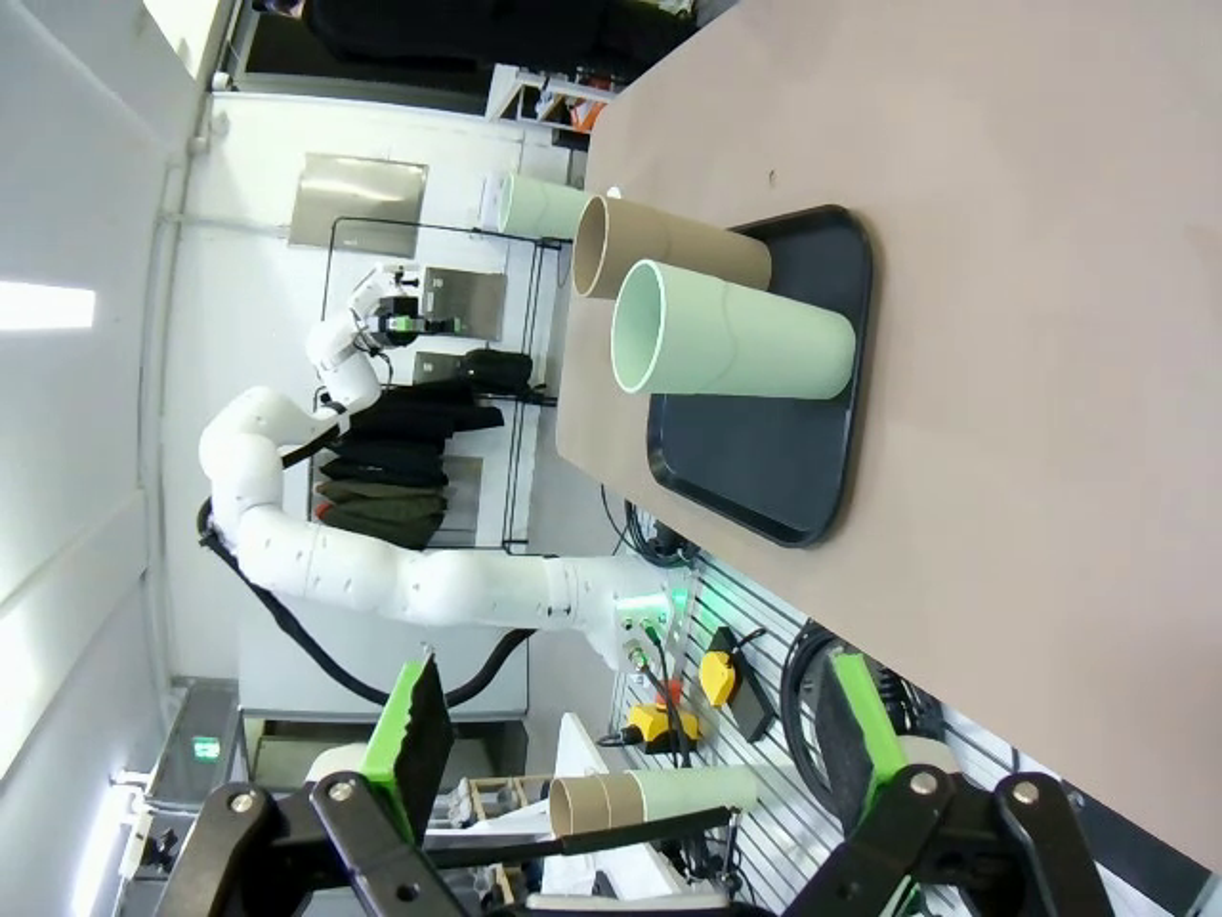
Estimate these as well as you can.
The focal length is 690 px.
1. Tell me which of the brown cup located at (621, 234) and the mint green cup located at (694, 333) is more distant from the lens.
the brown cup
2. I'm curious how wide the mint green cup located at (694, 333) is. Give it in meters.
0.071 m
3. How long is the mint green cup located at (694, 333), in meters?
0.172 m
